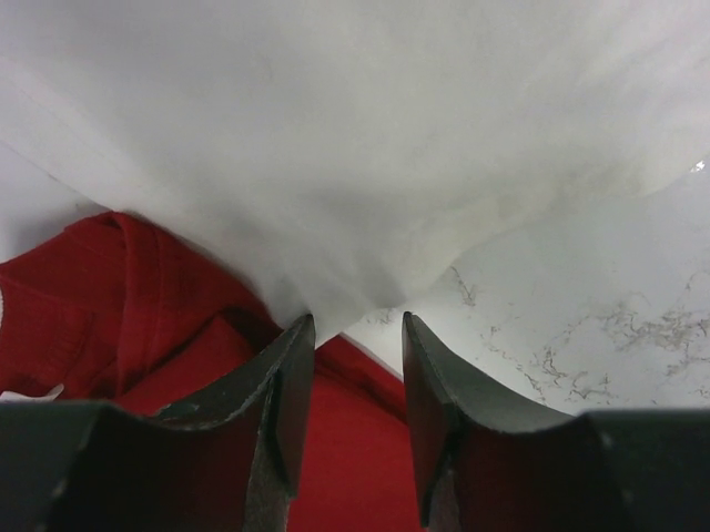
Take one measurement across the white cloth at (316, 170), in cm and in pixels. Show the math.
Physical size: about 18.0 cm
Edges: (46, 170), (683, 170)
Size in the image = 683 - 46 = 637 px
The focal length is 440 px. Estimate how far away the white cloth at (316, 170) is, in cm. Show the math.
Depth = focal length * physical size / size in the image = 440 * 18.0 / 637 = 12.4 cm
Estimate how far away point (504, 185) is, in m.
0.125
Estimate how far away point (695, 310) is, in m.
0.160
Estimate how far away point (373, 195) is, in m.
0.127
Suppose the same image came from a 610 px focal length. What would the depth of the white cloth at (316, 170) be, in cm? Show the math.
Depth = focal length * physical size / size in the image = 610 * 18.0 / 637 = 17.2 cm
